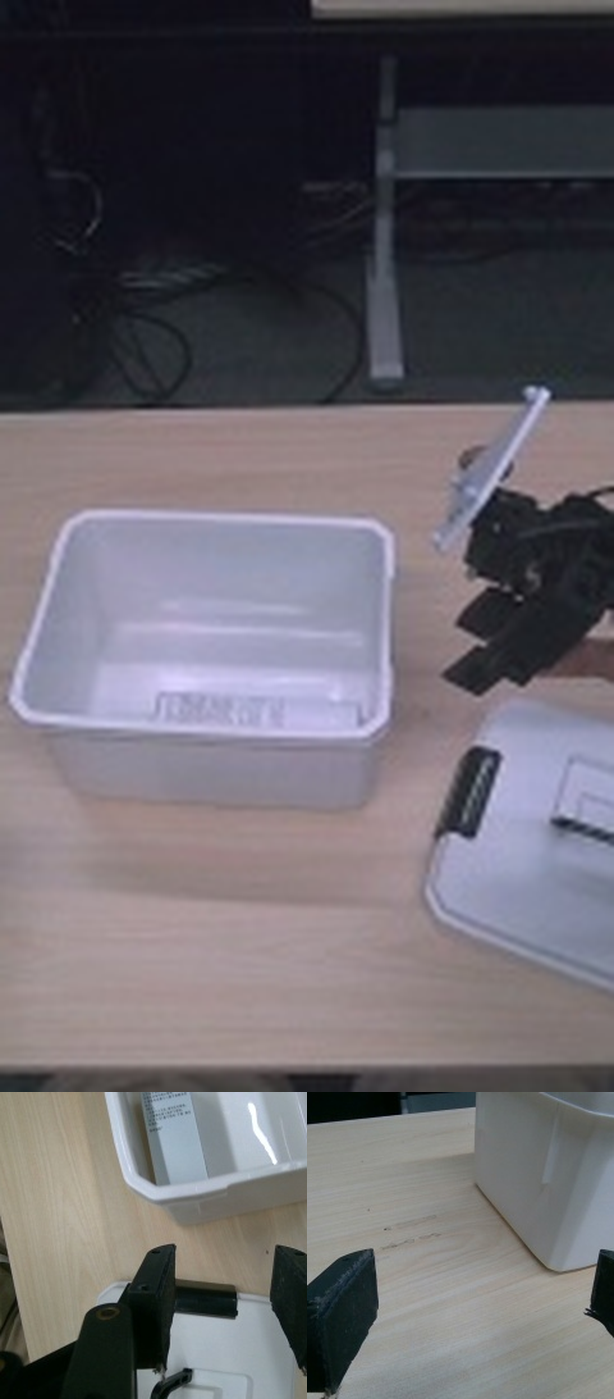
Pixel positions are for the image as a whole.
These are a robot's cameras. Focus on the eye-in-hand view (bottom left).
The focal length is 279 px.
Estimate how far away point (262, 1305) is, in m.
0.24
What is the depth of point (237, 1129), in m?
0.28
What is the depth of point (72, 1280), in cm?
26.9
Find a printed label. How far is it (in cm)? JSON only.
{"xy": [176, 1137], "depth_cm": 18.7}
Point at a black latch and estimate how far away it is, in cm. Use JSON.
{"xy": [206, 1302], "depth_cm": 23.5}
